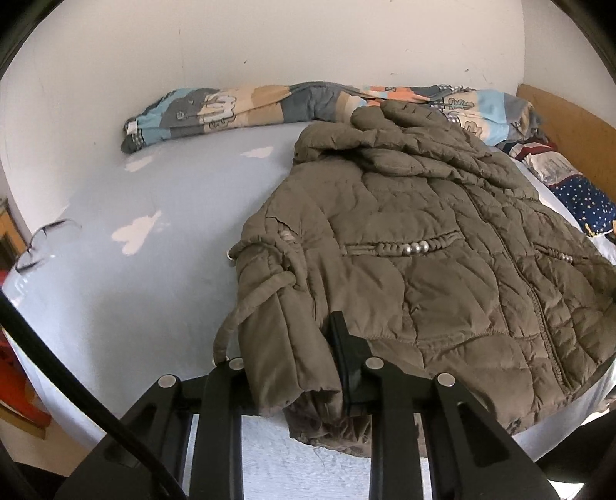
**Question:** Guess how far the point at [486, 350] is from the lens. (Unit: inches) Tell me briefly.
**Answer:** Close to 5 inches.

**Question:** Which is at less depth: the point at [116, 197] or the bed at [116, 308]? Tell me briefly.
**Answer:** Looks like the bed at [116, 308].

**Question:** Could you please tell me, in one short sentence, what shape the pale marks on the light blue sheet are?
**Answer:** The clearest of the pale marks is heart-shaped.

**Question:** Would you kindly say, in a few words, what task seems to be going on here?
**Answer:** Handling or folding a puffy jacket

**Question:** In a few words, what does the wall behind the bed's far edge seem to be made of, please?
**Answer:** Smooth, white-painted plaster

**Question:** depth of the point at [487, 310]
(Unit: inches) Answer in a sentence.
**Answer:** I'd say 6 inches.

